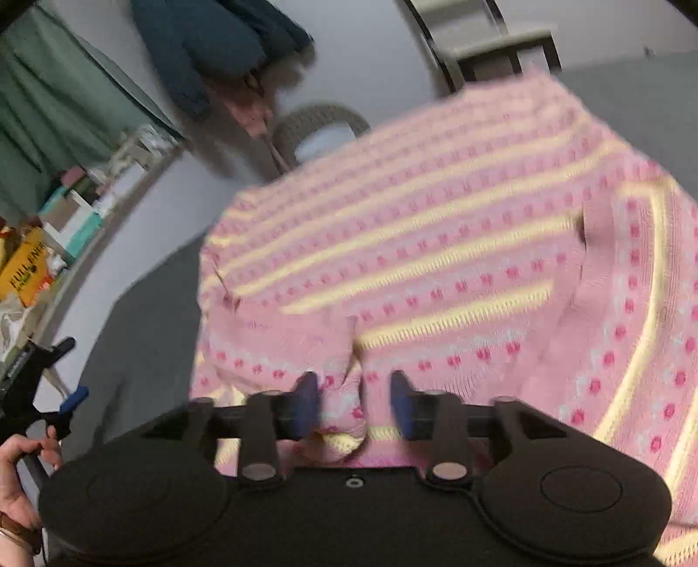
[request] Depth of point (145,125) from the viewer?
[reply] It's about 0.867 m away.
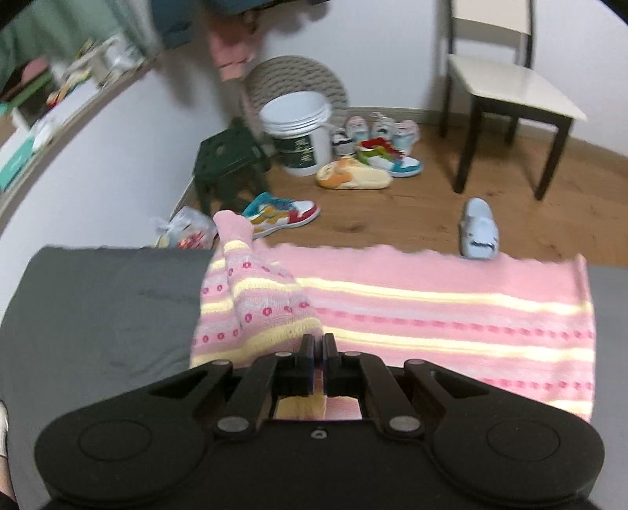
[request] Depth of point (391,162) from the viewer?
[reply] It's about 0.962 m away.
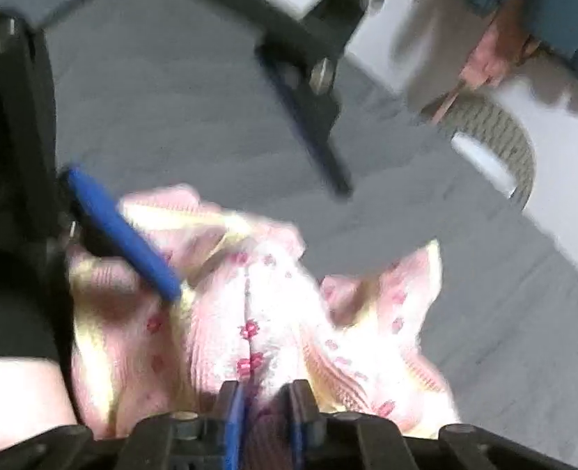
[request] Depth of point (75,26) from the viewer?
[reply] It's about 0.486 m away.
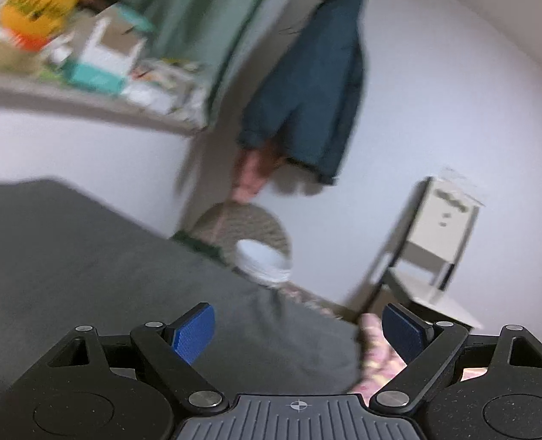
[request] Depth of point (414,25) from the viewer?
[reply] It's about 1.317 m away.
